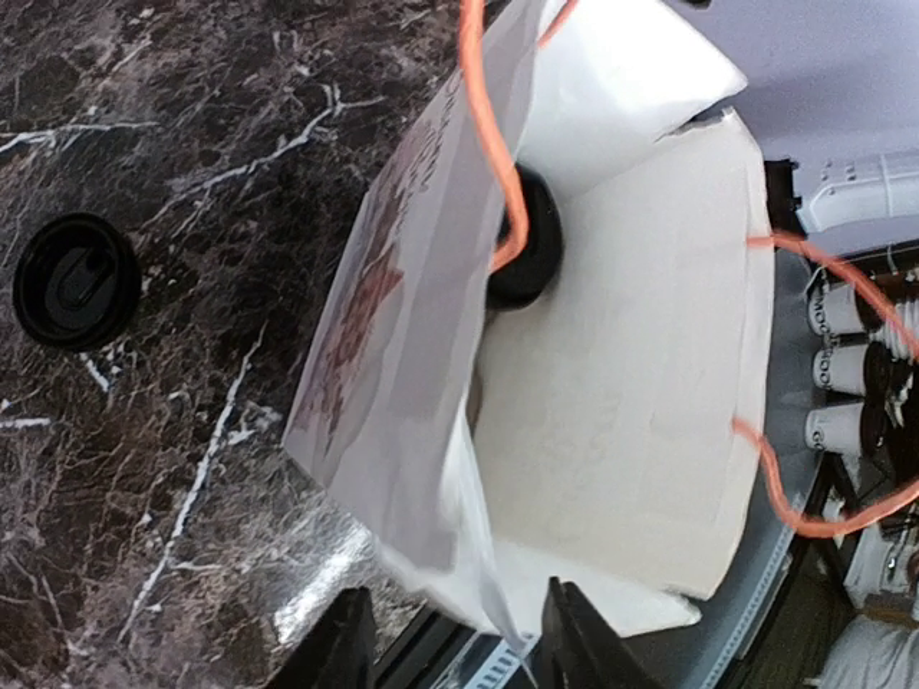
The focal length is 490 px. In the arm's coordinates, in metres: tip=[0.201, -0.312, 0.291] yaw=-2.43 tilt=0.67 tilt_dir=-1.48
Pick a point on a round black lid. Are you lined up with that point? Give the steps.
Round black lid: at (78, 272)
Spot straight below the gripper: (298, 459)
Error right in the picture ≈ -0.162 m
Error up in the picture ≈ 0.126 m
Picture right, in the arm's axes = (cos(yaw), sin(yaw)) = (cos(-2.43), sin(-2.43)) = (-0.757, -0.653)
Picture up, in the arm's axes = (-sin(yaw), cos(yaw)) = (0.653, -0.757)
Move = error right × picture right + error up × picture up = -0.162 × (-0.757, -0.653) + 0.126 × (0.653, -0.757) = (0.205, 0.010) m
Goal = tip + move = (0.201, -0.312) + (0.205, 0.010) = (0.406, -0.302) m
Length of the move = √(0.205² + 0.010²) = 0.205 m
Lined up (within 0.02 m)? 0.205 ≥ 0.02, so no
